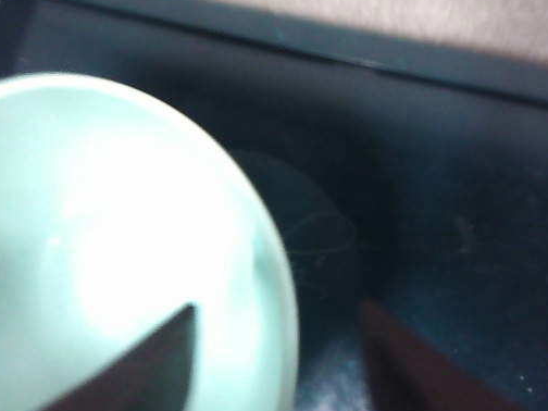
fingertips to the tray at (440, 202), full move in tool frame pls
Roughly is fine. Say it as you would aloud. Right: two inches; up: one inch; forward: one inch.
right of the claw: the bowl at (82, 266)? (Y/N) N.
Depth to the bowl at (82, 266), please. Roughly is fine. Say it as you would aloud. Six inches.
